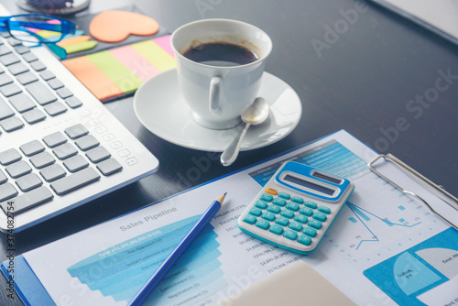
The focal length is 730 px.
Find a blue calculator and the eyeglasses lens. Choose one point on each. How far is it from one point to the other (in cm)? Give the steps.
Blue calculator: pixel (296, 207), depth ≈ 53.9 cm
Eyeglasses lens: pixel (36, 28), depth ≈ 70.6 cm
Offset across the image ≈ 28.4 cm
Depth offset = 70.6 - 53.9 = 16.7 cm
Distance = √(offset across the image² + depth offset²) = √(28.4² + 16.7²) = 32.9 cm
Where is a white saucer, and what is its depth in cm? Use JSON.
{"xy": [192, 135], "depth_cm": 60.3}
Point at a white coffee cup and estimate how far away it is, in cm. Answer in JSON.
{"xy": [216, 79], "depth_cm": 57.4}
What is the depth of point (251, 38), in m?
0.62
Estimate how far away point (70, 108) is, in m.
0.61
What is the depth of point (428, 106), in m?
0.68
